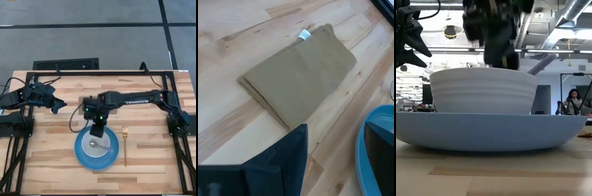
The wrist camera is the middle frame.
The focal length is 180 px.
> Is the folded brown cloth at x=301, y=73 to your left, gripper-wise? Answer yes or no.
Yes.
> Suppose you drive the end effector forward by 4.1 inches. Would you still come up short of the folded brown cloth at x=301, y=73? Answer yes or no.
Yes.
